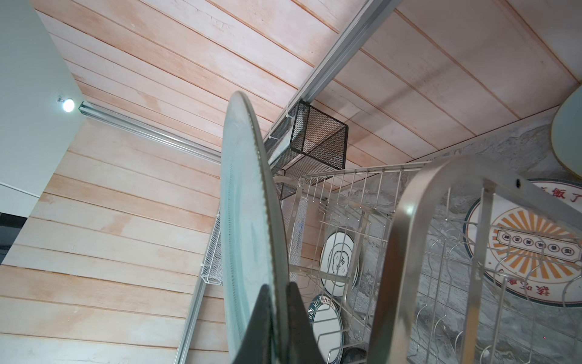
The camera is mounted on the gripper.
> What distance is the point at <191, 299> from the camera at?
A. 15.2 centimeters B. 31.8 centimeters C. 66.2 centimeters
C
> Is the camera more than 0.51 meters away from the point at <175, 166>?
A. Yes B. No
A
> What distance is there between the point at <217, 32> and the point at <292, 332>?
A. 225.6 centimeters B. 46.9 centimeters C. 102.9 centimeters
B
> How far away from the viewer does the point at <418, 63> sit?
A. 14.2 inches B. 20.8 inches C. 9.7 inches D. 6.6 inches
A
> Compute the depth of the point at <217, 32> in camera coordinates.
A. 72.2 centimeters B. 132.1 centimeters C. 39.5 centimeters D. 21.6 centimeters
C
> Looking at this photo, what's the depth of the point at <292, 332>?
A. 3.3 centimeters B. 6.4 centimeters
B
